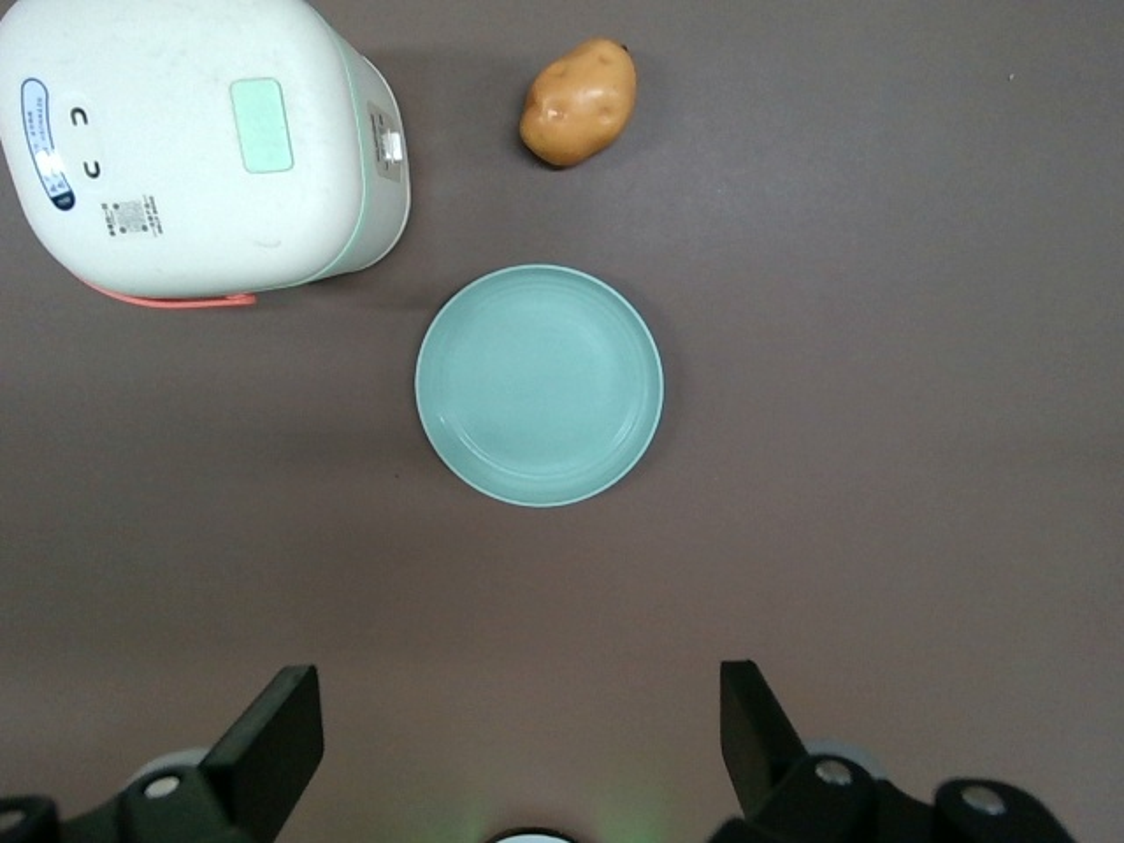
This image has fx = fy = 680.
Estimate the orange-brown potato at pixel (x=580, y=104)'s real width, not how big it looks in the image. Use inches. Answer in JSON.
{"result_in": 2.5}
Does the green plate at pixel (x=540, y=376) stretch wider than 16 inches? Answer in JSON.
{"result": false}
What's the overall length of the orange-brown potato at pixel (x=580, y=104), in inches? Answer in JSON.
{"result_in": 3.6}
